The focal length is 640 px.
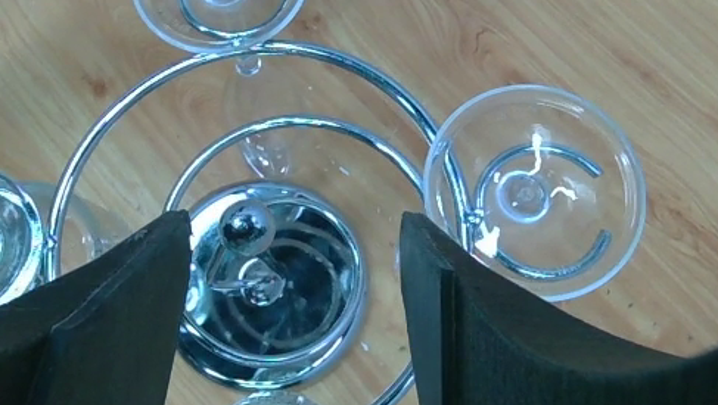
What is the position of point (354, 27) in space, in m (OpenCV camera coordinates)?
(-0.004, -0.140, 0.495)

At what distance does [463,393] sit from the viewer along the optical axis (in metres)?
0.088

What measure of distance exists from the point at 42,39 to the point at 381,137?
0.277 m

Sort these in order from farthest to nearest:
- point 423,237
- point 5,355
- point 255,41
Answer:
1. point 255,41
2. point 423,237
3. point 5,355

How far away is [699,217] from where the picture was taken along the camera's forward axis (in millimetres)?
487

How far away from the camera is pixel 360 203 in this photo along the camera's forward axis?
469 mm

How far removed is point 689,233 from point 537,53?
174mm

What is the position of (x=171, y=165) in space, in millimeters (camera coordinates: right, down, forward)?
(-140, -28, 463)

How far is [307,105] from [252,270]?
13.0 centimetres

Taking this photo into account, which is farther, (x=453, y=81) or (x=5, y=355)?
(x=453, y=81)

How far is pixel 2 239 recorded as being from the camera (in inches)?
8.64

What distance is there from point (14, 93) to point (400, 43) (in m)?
0.302

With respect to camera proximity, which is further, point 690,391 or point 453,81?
point 453,81

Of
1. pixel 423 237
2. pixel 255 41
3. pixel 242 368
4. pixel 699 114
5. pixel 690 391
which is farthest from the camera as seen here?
pixel 699 114

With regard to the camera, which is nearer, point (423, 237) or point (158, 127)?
point (423, 237)

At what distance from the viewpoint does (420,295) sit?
120 mm

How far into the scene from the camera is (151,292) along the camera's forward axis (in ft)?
0.374

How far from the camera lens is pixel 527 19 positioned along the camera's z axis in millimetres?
507

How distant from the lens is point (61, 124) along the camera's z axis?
0.462 m

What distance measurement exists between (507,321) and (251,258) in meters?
0.377

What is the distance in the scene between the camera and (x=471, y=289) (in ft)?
0.322

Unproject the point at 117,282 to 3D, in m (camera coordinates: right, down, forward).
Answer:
(-0.038, 0.012, 0.098)
